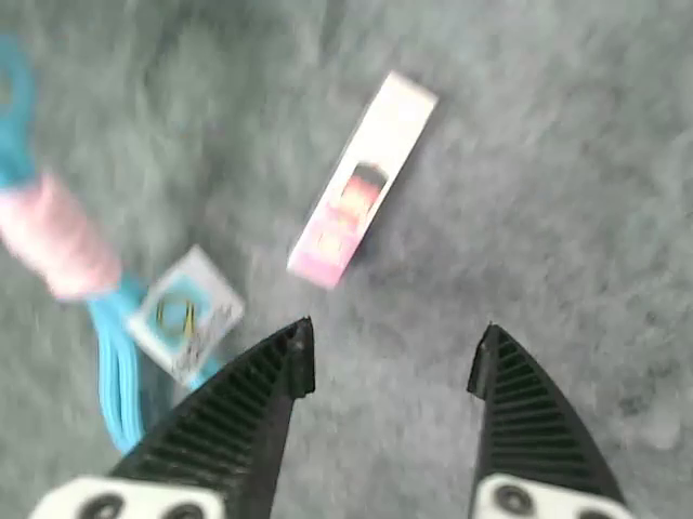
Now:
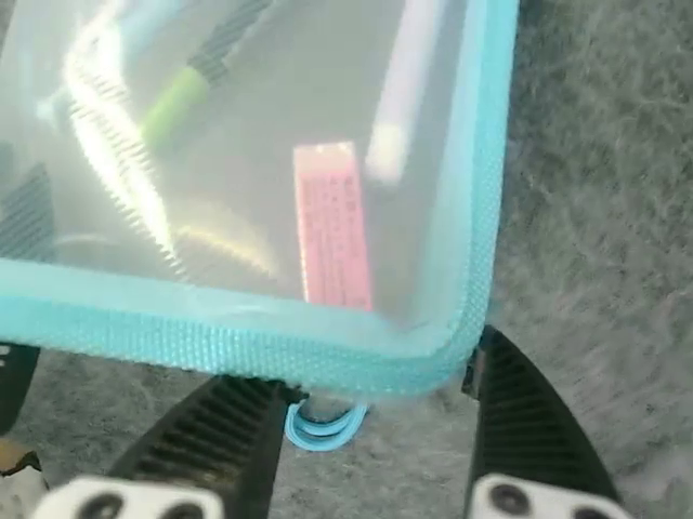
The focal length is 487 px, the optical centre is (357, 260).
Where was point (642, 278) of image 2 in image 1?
[642, 107]
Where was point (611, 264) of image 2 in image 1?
[601, 81]
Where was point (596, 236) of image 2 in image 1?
[581, 34]
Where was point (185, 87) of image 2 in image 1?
out of view
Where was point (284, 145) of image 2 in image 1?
out of view
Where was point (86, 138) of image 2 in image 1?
out of view
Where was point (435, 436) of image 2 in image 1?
[348, 347]
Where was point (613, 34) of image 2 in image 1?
out of view
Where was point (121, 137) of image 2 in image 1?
out of view
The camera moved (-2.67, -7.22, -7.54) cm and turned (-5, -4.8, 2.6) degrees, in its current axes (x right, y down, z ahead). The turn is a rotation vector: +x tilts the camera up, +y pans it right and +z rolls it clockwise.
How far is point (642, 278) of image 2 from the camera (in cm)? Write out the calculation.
Same point in image 1: (642, 107)
Lens distortion: small
With the camera's turn undone = (642, 107) rotated by (5, 4.8, -2.6) degrees = (702, 34)
Parallax in y = 34 - 278 = -244 px
Pixels from centre = 34 - 260 = -226 px
Depth = (focal length * move down - pixels from centre * move ahead) / parallax = (487 * (-7.22) - (-226) * (-7.54)) / (-244) = (-3516.14 - 1704.04) / (-244) = -5220.18 / (-244) = 21.4 cm
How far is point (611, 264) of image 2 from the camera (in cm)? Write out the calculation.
Same point in image 1: (601, 81)
Lens distortion: small
With the camera's turn undone = (601, 81) rotated by (5, 4.8, -2.6) degrees = (655, 8)
Parallax in y = 8 - 264 = -256 px
Pixels from centre = 8 - 260 = -252 px
Depth = (focal length * move down - pixels from centre * move ahead) / parallax = (487 * (-7.22) - (-252) * (-7.54)) / (-256) = (-3516.14 - 1900.08) / (-256) = -5416.22 / (-256) = 21.2 cm
